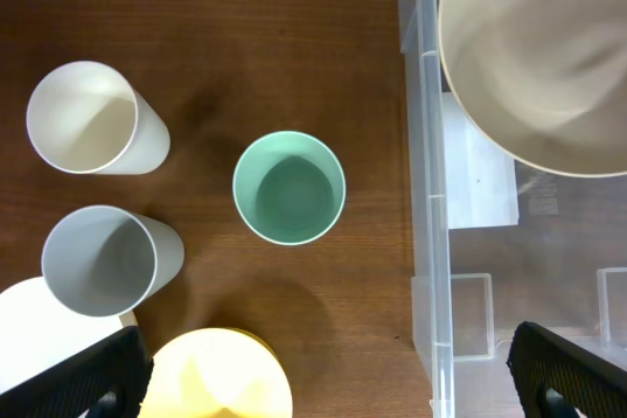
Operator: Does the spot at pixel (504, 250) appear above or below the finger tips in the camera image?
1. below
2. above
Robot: 2
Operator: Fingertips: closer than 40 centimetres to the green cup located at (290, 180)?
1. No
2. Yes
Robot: 2
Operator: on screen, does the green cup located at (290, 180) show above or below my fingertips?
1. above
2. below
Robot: 1
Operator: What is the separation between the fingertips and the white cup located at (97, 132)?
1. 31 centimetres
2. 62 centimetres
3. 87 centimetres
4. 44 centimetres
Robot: 1
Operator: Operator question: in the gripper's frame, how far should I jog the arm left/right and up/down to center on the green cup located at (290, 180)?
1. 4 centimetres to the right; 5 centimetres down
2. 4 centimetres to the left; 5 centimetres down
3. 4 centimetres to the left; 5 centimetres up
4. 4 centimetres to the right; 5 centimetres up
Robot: 2
